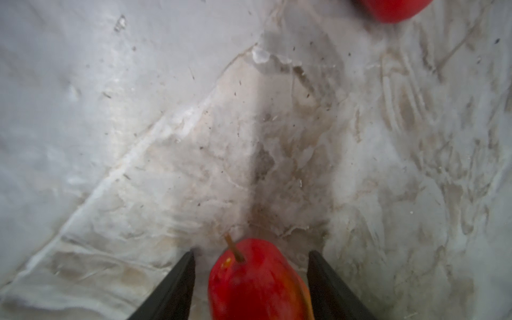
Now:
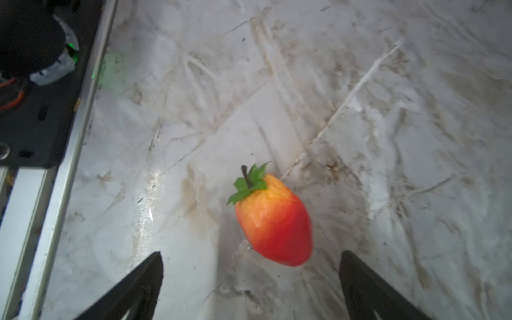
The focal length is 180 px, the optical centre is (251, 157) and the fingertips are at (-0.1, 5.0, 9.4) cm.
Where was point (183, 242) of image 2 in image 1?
out of view
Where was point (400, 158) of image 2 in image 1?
out of view
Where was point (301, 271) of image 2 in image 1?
[381, 55]
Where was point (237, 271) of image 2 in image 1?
[284, 27]
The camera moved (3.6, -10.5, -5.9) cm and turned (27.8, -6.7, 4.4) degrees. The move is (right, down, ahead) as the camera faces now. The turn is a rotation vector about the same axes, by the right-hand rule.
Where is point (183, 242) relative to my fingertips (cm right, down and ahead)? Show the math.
In image 1: out of view, so can't triangulate
Estimated depth ≈ 15.7 cm
Right of the camera ≈ -6.0 cm
Down from the camera ≈ 6.9 cm
Offset = (right, down, depth) − fingertips = (-6.0, 6.9, 15.7) − (-0.1, 5.0, 9.4) = (-5.9, 1.9, 6.3) cm
If I closed now, would that point be between the fingertips? no
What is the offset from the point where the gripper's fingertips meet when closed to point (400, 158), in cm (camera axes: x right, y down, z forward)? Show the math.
In image 1: out of view, so can't triangulate
Estimated depth ≈ 20.3 cm
Right of the camera = (x − centre x) × depth / focal length = (400 − 251) × 20.3 / 180 = 16.8 cm
Down from the camera = (y − centre y) × depth / focal length = (158 − 157) × 20.3 / 180 = 0.1 cm
Offset = (right, down, depth) − fingertips = (16.8, 0.1, 20.3) − (-0.1, 5.0, 9.4) = (16.9, -4.9, 10.9) cm
If I closed now, would that point be between the fingertips? no
